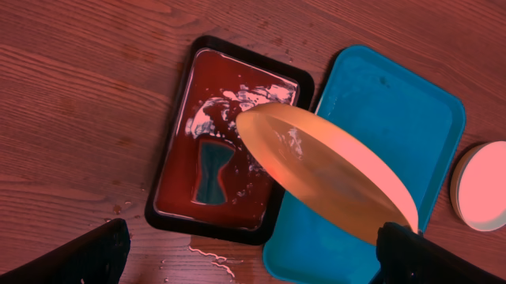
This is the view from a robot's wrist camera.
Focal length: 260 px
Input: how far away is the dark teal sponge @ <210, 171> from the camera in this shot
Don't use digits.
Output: Fifteen inches.
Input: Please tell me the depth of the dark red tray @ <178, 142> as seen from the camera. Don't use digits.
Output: Fifteen inches.
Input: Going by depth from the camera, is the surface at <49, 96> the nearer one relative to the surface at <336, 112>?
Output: Yes.
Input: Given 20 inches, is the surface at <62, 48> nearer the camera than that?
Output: Yes.
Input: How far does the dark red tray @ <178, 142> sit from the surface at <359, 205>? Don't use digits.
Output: Ten inches.
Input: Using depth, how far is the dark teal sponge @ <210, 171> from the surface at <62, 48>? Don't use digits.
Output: Ten inches.
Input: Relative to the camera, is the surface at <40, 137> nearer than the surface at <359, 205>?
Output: No.
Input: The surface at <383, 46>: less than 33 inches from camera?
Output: Yes.
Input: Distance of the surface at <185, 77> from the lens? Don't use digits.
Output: Fifteen inches.
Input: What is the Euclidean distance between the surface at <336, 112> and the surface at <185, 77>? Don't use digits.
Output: Ten inches.
